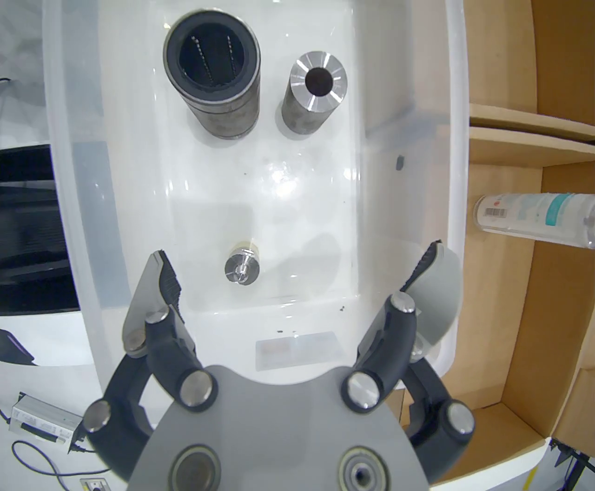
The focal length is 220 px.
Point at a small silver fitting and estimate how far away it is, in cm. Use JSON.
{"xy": [242, 268], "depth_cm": 15.2}
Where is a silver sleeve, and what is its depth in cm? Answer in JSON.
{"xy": [316, 93], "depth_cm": 15.2}
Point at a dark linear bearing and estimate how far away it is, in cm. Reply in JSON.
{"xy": [211, 70], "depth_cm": 15.3}
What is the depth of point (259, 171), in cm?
19.4
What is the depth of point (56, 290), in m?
0.437
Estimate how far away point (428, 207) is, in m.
0.130
